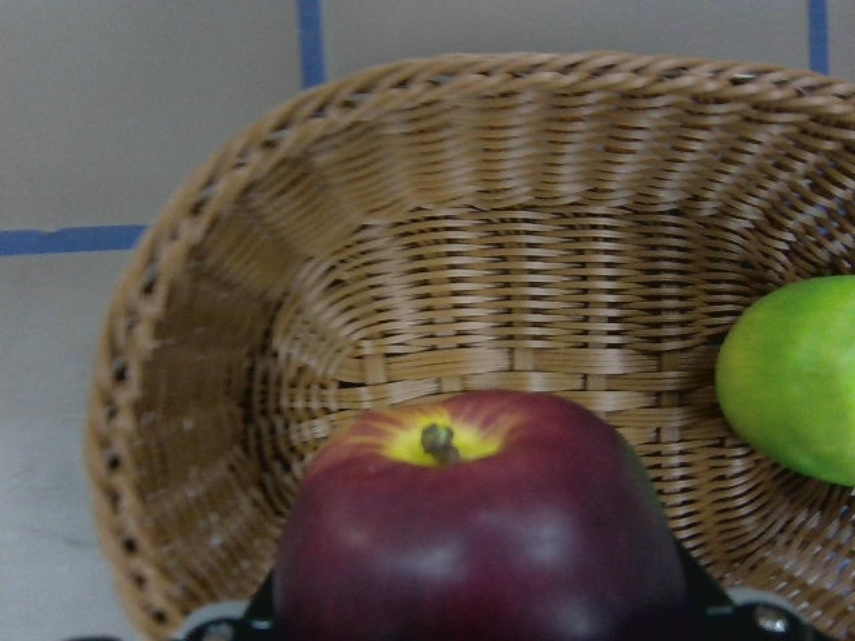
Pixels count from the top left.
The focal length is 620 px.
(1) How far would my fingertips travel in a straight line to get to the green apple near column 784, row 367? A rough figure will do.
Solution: It measures 5 inches.
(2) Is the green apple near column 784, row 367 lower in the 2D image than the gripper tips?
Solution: No.
